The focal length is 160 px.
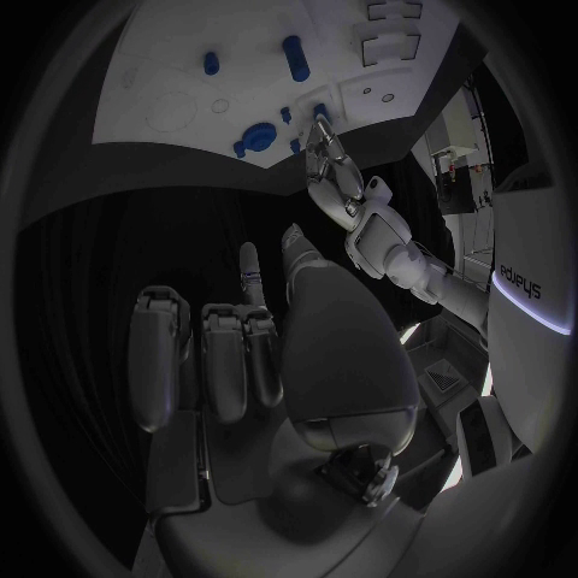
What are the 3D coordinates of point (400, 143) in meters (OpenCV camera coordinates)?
(0.360, -0.362, 0.350)

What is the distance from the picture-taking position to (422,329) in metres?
2.199

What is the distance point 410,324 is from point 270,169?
1482mm

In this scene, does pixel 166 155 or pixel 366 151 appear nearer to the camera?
pixel 166 155

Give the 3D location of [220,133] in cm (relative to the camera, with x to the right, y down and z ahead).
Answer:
(-10.2, -19.8, 19.9)

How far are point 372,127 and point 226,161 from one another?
337 mm

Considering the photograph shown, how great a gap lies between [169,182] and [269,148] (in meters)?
0.228

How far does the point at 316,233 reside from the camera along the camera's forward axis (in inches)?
39.53

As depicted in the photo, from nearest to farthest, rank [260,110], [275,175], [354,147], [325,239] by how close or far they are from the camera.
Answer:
[260,110], [354,147], [275,175], [325,239]

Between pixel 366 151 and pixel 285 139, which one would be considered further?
pixel 366 151

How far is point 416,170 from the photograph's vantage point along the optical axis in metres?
0.924

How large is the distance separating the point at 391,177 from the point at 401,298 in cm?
76.3

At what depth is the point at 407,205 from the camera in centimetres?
101.3

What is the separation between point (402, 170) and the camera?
94.2cm

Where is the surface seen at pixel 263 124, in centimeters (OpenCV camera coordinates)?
(-3.6, -21.6, 21.2)

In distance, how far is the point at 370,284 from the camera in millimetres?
1054

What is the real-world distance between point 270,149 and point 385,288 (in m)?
1.123

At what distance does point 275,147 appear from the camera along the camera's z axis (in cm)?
30.3

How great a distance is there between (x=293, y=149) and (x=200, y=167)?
0.201m

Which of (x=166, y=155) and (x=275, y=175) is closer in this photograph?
(x=166, y=155)

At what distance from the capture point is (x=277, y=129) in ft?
0.789

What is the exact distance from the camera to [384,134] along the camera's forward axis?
0.982 ft

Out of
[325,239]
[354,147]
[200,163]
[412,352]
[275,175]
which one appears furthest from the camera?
[412,352]
